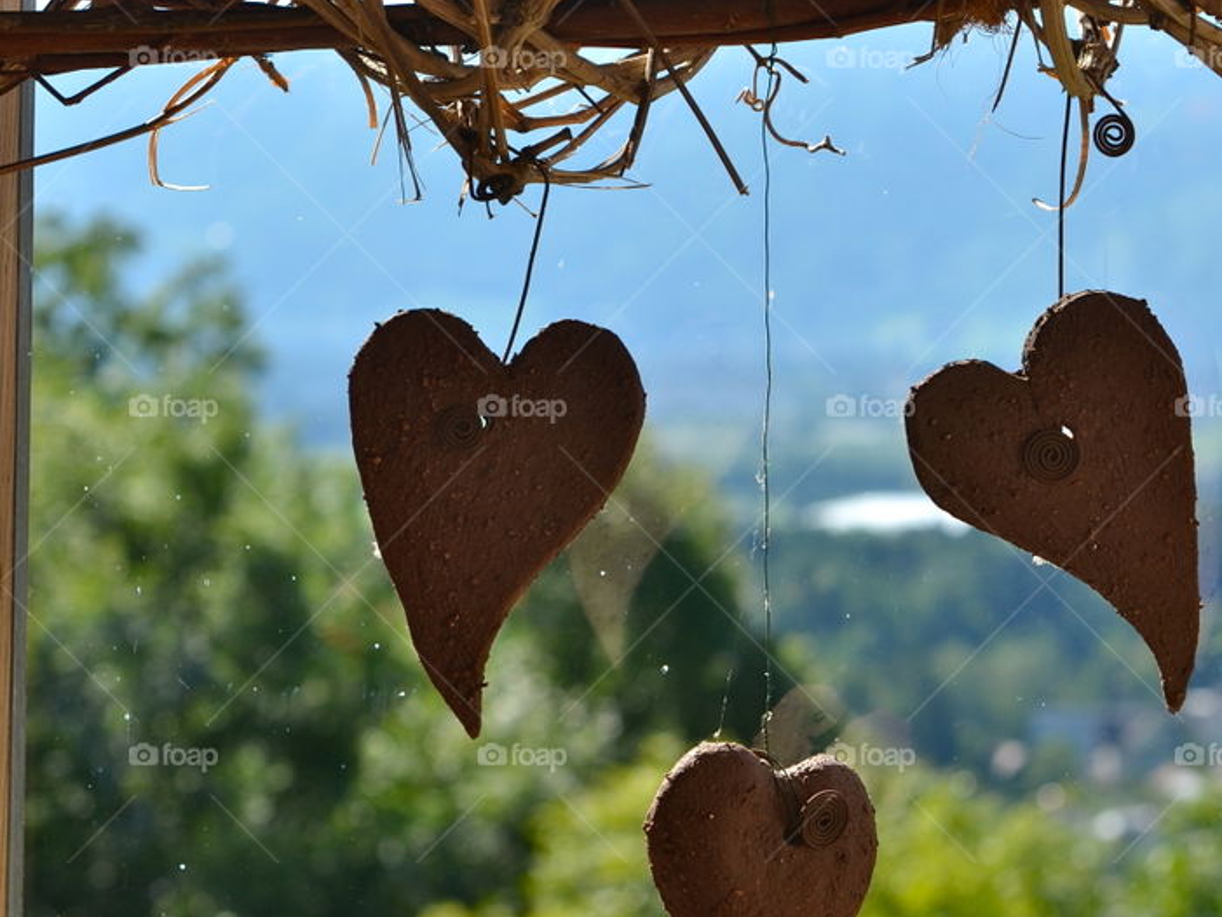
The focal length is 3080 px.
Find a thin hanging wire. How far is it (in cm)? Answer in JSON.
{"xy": [767, 363], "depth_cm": 63.4}
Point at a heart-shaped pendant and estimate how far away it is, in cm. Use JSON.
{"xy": [755, 916], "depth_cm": 59.0}
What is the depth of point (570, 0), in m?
0.586
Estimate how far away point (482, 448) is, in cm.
60.3
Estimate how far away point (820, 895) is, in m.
0.597
